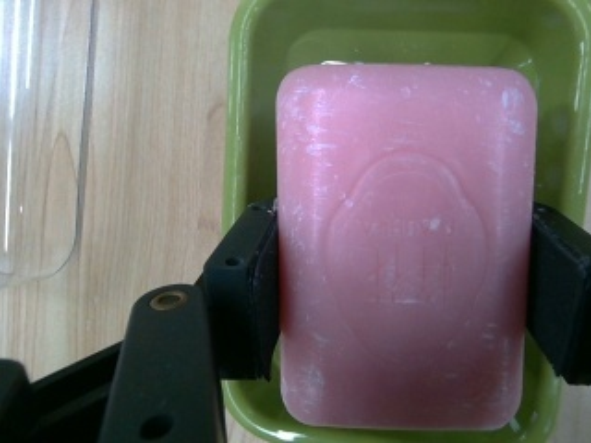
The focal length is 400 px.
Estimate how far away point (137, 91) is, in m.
0.143
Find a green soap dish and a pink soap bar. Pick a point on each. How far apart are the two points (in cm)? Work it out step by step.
Green soap dish: pixel (536, 37), depth ≈ 10.1 cm
Pink soap bar: pixel (407, 139), depth ≈ 7.2 cm
Difference across the image ≈ 4.8 cm
Depth difference = 10.1 - 7.2 = 2.9 cm
Total distance = √(difference across the image² + depth difference²) = √(4.8² + 2.9²) = 5.6 cm
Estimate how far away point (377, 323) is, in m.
0.078
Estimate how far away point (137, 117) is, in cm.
14.3
